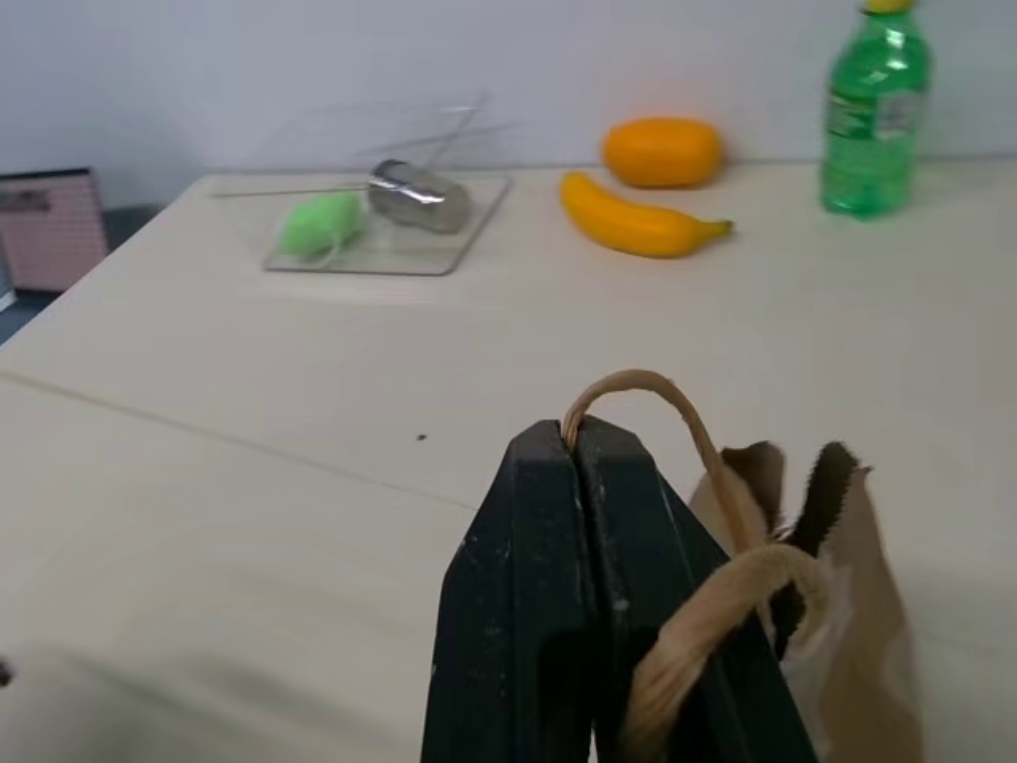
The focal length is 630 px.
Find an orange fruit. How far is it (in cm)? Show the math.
Location: (658, 151)
Edge pixels: (603, 152), (722, 152)
Span in pixels = 722 - 603 = 119 px
Actual span ≈ 10.6 cm
Distance from the camera = focal length × actual span / span in pixels = 630 × 10.6 / 119 = 56.1 cm
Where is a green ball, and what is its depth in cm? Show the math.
Location: (323, 223)
Edge pixels: (280, 238), (362, 211)
Span in pixels = √((362 - 280)² + (238 - 211)²) = 86 px
Actual span ≈ 8.5 cm
Distance from the camera = focal length × actual span / span in pixels = 630 × 8.5 / 86 = 62.3 cm
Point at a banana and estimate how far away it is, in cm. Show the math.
Location: (633, 229)
Edge pixels: (631, 253), (646, 206)
Span in pixels = √((646 - 631)² + (253 - 206)²) = 49 px
Actual span ≈ 3.9 cm
Distance from the camera = focal length × actual span / span in pixels = 630 × 3.9 / 49 = 50.1 cm
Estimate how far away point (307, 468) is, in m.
0.456
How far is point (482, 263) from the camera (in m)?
0.570
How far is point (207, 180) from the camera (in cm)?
87.2
